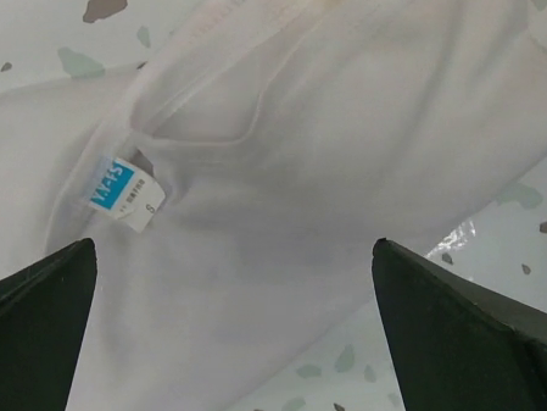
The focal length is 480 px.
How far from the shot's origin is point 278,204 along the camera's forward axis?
0.682 ft

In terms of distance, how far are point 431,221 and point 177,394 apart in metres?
0.14

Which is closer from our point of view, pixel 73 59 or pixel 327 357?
pixel 73 59

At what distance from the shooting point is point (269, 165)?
205 mm

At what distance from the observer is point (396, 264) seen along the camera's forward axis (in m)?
0.13

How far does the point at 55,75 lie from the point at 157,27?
48mm

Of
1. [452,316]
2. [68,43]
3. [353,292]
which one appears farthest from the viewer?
[353,292]

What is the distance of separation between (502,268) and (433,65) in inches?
3.66

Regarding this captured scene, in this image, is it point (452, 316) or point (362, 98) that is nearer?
point (452, 316)

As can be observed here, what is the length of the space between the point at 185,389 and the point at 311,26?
0.17 metres

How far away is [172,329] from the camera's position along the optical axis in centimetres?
21.7

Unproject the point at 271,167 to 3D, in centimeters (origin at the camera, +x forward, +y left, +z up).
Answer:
(20.5, 0.1, 1.6)

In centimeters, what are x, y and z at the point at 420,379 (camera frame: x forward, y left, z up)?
(11.5, -3.4, -4.1)

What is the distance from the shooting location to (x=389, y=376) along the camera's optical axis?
22.4 centimetres

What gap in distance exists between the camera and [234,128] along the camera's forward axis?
7.93 inches

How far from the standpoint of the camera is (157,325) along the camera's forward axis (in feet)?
0.71

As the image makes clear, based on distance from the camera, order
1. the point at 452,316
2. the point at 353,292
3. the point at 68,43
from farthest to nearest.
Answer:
the point at 353,292, the point at 68,43, the point at 452,316

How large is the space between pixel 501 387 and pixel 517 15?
16.7 centimetres

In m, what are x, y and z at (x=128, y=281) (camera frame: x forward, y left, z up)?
(0.212, 0.065, -0.034)

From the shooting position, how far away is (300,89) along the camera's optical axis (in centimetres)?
19.9

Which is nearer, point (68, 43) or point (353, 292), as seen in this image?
point (68, 43)

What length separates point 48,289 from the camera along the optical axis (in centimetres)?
10.9

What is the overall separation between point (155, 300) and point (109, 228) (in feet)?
0.13
